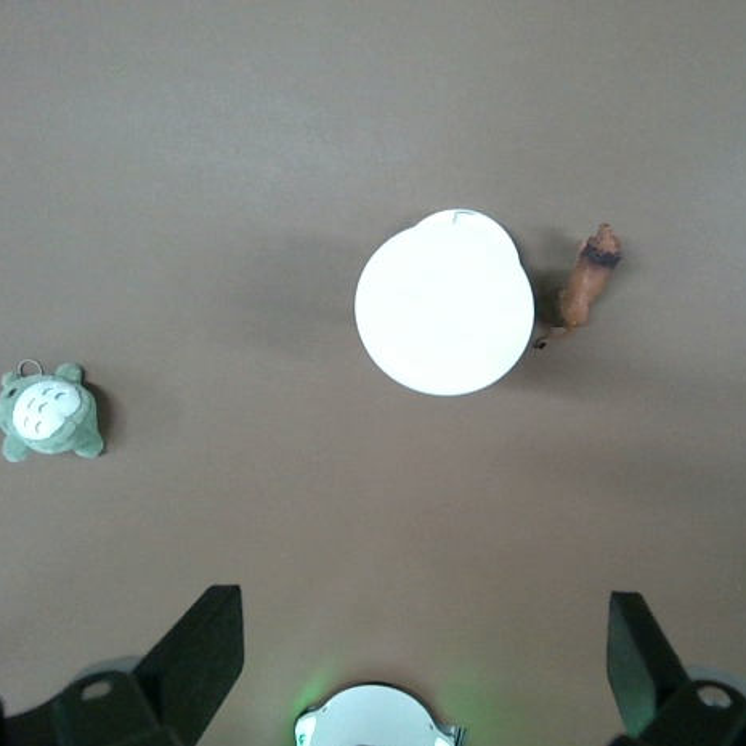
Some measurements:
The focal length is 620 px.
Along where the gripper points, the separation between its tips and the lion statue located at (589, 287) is 41 centimetres.
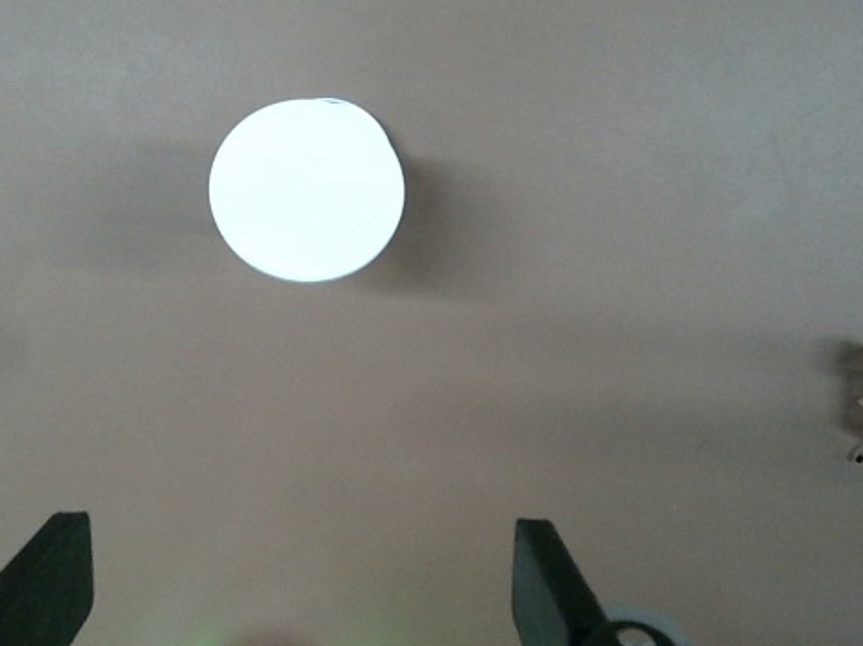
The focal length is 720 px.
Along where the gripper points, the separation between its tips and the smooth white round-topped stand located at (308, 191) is 27 centimetres.
